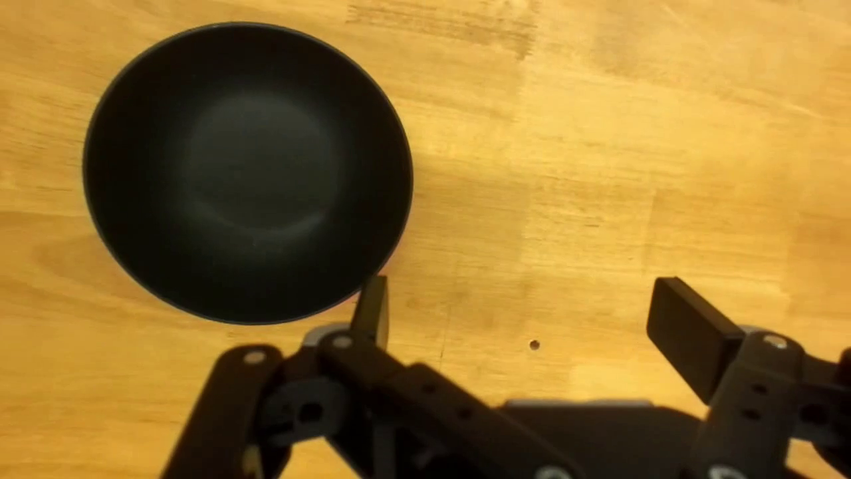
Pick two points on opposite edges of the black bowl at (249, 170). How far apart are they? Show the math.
Real span ≈ 17.1 cm
Edge pixels: (84, 173), (411, 173)
Apparent span = 411 − 84 = 327 px
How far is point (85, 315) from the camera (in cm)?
35.1
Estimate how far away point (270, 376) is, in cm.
10.2
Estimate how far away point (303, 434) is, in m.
0.114
